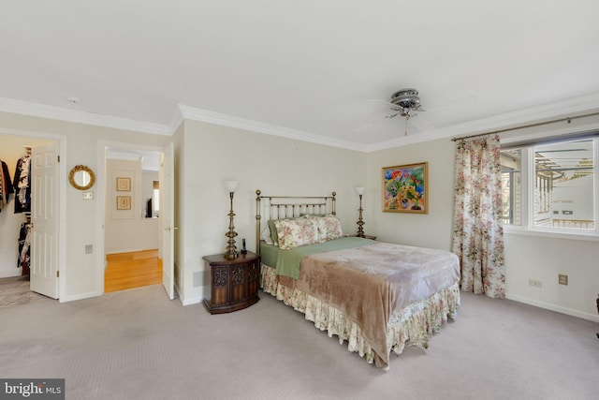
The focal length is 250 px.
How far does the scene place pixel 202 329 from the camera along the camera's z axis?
269 centimetres

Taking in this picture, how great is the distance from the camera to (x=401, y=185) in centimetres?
476

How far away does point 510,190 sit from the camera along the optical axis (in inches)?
142

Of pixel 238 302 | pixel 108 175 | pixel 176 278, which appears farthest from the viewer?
pixel 108 175

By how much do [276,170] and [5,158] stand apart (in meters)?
4.64

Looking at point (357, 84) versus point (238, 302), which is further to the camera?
point (238, 302)

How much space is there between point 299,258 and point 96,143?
3.26 meters

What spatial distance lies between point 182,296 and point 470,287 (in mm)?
4124

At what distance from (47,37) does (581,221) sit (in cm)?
566

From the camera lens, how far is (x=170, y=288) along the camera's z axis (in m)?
3.43

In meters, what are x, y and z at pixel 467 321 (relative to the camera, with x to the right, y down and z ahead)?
(1.91, 1.38, 2.86)

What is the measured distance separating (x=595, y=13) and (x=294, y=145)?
11.1ft

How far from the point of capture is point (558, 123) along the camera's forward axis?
3.10 meters

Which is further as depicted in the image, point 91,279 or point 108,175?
point 108,175

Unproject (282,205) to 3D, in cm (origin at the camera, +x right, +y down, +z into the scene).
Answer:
(-29, 9, 420)

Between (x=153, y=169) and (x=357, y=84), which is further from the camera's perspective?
(x=153, y=169)

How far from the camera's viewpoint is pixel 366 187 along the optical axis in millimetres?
5434

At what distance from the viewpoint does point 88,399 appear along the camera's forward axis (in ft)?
5.67

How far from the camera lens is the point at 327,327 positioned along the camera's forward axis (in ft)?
8.74

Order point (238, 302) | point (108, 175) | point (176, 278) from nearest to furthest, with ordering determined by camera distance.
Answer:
point (238, 302)
point (176, 278)
point (108, 175)

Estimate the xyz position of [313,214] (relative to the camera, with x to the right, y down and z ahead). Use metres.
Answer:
(0.25, 0.27, 4.54)

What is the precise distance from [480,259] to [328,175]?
8.95 ft

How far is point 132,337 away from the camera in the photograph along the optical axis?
252 centimetres
